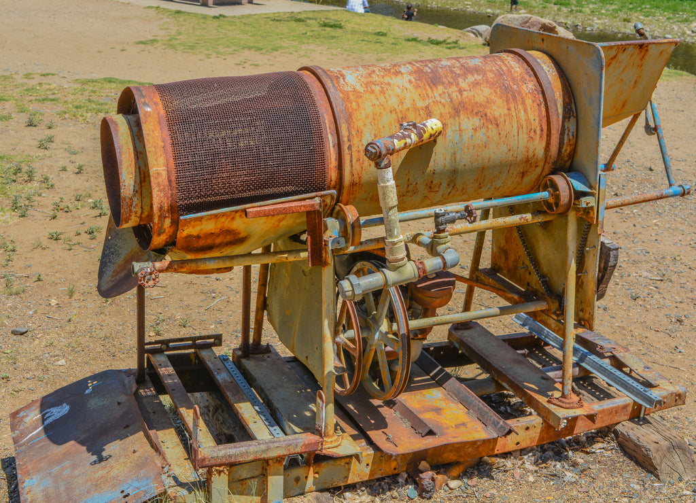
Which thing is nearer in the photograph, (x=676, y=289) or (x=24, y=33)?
(x=676, y=289)

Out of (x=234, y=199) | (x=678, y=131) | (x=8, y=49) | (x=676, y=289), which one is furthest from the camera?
(x=8, y=49)

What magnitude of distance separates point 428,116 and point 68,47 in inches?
545

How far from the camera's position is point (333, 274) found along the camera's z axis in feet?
11.5

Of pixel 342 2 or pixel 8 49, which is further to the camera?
pixel 342 2

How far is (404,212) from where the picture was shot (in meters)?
3.67

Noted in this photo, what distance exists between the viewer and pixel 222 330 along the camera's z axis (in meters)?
5.56

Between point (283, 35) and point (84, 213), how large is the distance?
10728 mm

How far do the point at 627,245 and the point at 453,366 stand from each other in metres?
3.23

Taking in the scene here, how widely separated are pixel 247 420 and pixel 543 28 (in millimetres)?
11996

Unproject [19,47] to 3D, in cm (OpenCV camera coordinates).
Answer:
(-694, -430, 1494)

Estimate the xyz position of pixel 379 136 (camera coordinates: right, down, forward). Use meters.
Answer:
(0.15, -0.55, 3.42)

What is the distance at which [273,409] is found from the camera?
4.14m

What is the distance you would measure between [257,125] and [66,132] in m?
7.54

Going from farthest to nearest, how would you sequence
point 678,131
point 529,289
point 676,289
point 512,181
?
point 678,131 > point 676,289 > point 529,289 > point 512,181

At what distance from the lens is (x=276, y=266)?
172 inches

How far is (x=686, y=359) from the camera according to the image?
539cm

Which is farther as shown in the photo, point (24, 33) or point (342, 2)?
point (342, 2)

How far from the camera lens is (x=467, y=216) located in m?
3.52

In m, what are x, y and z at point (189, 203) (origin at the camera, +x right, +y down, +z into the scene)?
(-0.70, -0.21, 3.15)

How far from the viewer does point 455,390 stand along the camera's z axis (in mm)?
4273

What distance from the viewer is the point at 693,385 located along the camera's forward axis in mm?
5055

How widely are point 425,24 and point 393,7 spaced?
5.92 m
